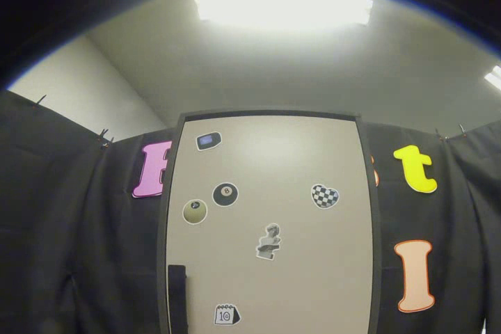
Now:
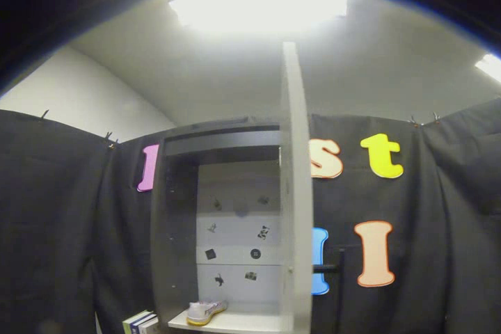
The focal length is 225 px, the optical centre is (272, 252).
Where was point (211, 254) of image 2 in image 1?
hidden
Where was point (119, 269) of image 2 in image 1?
[105, 284]
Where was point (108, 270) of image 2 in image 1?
[94, 284]
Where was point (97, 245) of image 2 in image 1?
[84, 258]
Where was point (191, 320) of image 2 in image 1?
out of view
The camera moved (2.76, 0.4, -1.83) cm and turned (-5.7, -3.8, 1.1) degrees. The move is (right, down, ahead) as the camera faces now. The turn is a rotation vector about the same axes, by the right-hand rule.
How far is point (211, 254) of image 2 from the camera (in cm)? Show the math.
Match in image 1: hidden, so can't triangulate
Depth ≈ 82.4 cm
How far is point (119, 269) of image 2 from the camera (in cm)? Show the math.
Match in image 1: (105, 284)
Lens distortion: too large to triangulate
Depth ≈ 89.2 cm
